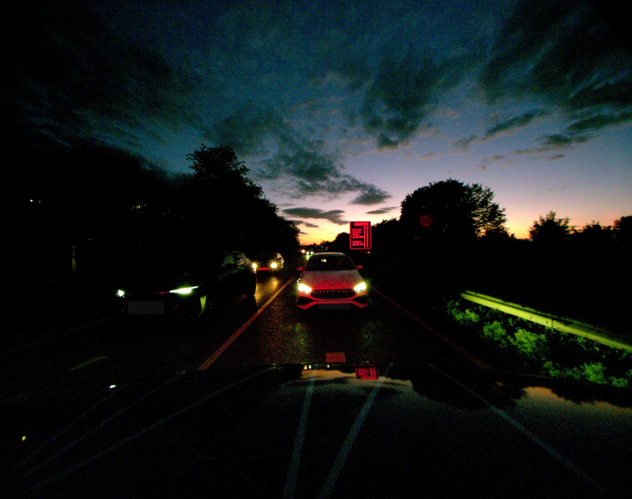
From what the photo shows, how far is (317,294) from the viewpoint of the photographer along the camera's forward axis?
4986mm

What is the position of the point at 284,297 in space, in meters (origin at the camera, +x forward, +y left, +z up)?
(7.93, 1.17, -1.64)

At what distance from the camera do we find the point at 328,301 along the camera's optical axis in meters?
5.16

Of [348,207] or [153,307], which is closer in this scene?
[153,307]

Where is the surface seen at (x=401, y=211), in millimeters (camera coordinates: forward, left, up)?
(41841, -15862, 7656)

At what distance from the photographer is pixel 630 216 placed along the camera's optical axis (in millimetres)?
55322

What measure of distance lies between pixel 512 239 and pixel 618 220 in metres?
27.6

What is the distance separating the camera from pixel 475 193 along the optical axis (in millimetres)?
29430

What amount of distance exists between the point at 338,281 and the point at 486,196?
34222 mm

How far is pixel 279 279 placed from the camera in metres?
12.8

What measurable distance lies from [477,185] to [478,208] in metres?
3.95

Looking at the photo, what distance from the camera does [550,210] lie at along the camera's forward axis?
29074 millimetres

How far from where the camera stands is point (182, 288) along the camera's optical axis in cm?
452

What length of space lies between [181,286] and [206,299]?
1.90ft

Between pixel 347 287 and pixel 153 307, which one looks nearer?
pixel 153 307

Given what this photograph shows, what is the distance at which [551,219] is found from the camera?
29040 mm

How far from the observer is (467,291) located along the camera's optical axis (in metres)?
5.01

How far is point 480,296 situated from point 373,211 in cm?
2239

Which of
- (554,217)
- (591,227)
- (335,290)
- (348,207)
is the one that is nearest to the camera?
(335,290)

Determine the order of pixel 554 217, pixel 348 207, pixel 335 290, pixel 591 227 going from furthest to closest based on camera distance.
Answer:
pixel 591 227 → pixel 554 217 → pixel 348 207 → pixel 335 290

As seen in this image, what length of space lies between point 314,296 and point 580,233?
75867mm

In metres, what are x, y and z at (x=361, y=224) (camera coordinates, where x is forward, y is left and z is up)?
(26.20, -5.19, 3.26)

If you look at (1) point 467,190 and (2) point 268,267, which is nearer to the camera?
(2) point 268,267
